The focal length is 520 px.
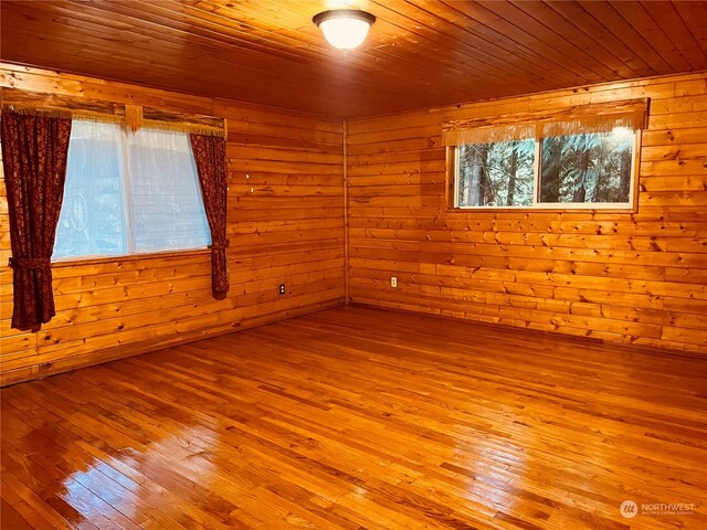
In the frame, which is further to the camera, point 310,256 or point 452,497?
point 310,256

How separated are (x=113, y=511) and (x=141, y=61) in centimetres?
281

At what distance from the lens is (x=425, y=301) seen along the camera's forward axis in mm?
5746

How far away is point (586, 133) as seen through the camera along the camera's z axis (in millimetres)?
4508

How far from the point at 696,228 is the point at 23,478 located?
4787 millimetres

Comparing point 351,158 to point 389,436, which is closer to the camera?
point 389,436

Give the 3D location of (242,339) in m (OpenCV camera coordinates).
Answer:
(-1.05, 0.70, 4.90)

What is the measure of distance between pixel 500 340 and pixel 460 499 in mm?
2669

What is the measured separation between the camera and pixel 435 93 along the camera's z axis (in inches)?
184

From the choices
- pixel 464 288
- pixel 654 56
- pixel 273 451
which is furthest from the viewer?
pixel 464 288

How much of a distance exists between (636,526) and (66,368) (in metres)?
3.84

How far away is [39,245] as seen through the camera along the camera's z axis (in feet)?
12.1

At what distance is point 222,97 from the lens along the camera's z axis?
4.82 m

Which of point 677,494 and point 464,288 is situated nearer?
point 677,494

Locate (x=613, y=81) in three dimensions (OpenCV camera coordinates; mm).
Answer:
(2141, -1514, 4270)

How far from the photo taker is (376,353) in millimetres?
4383

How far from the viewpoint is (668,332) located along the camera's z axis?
14.1 ft

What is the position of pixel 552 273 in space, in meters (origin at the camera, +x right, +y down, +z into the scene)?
(1.86, 0.08, 4.85)

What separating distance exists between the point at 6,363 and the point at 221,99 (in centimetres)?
282

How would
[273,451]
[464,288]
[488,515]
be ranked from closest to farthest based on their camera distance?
[488,515] → [273,451] → [464,288]

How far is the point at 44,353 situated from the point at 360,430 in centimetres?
251

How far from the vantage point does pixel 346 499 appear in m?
2.26

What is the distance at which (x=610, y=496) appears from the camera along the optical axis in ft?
7.41
